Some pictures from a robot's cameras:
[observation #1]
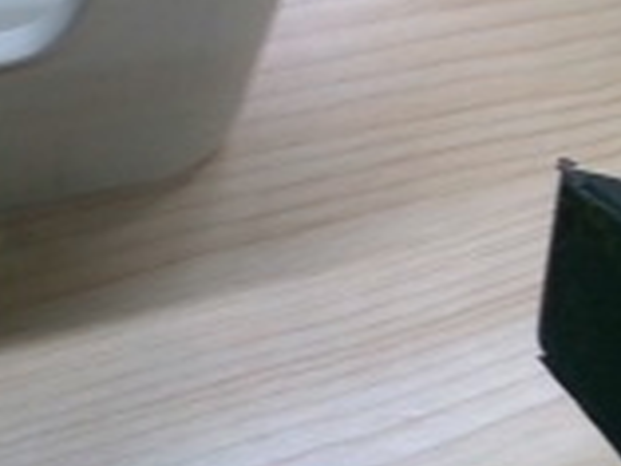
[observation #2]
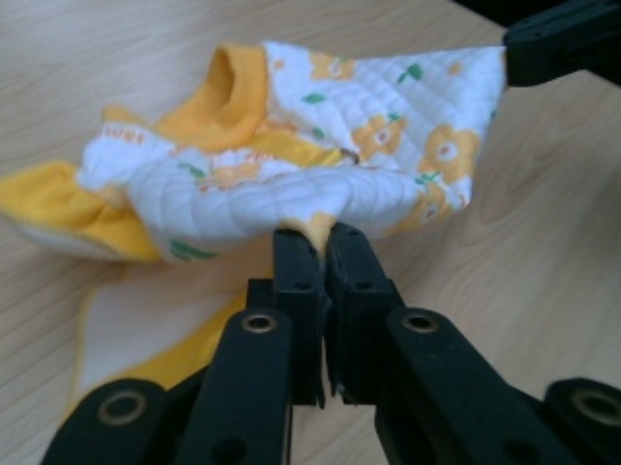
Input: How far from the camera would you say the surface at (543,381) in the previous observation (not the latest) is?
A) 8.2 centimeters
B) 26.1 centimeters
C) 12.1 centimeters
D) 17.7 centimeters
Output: D) 17.7 centimeters
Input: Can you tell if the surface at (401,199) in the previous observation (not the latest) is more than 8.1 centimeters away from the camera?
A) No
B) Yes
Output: B) Yes
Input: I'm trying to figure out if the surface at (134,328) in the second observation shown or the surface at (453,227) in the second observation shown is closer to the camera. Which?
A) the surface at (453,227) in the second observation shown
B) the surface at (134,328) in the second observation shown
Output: B) the surface at (134,328) in the second observation shown
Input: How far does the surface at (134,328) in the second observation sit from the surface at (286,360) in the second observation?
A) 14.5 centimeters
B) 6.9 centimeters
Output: A) 14.5 centimeters
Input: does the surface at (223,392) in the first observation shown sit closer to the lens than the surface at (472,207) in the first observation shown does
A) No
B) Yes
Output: B) Yes
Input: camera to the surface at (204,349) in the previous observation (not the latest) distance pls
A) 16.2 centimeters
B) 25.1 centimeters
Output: A) 16.2 centimeters
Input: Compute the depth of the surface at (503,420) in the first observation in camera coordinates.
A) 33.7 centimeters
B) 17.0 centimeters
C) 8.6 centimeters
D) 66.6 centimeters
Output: B) 17.0 centimeters
